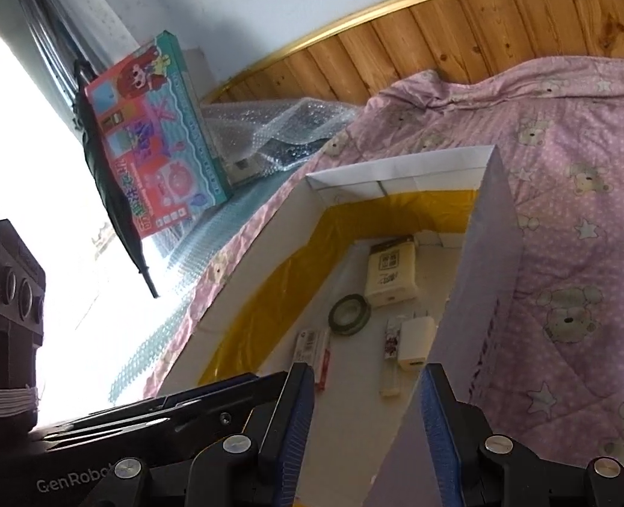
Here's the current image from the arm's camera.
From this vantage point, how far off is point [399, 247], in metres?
0.395 meters
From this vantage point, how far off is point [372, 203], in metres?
0.398 meters
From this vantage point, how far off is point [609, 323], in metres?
0.222 meters
